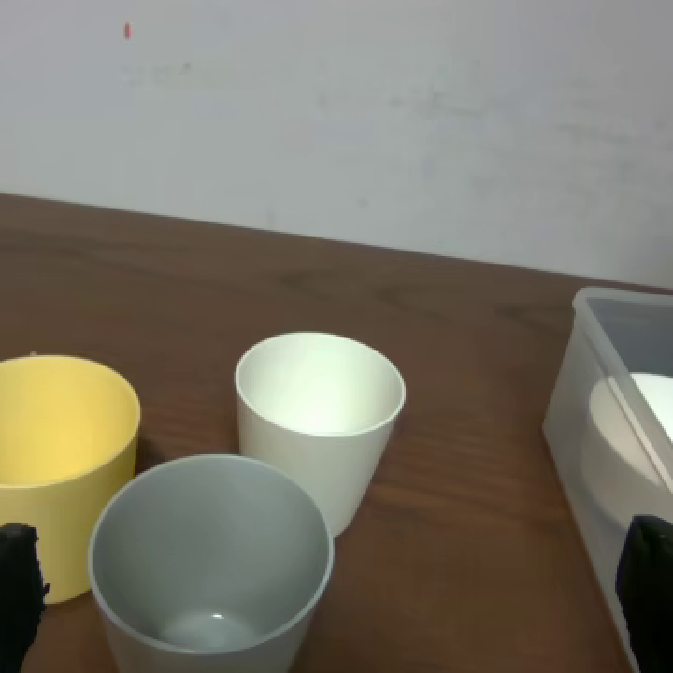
Putting the grey cup at 212,544 and the yellow cup at 34,421 in a lunchbox without changing their sideways order in the image, on which side does the grey cup at 212,544 end up: left or right?
Answer:
Right.
If the column index for the yellow cup at 34,421 were accidentally copied from the grey cup at 212,544, would it be too large or too small, with columns numbered left to right?
Answer:
Too large.
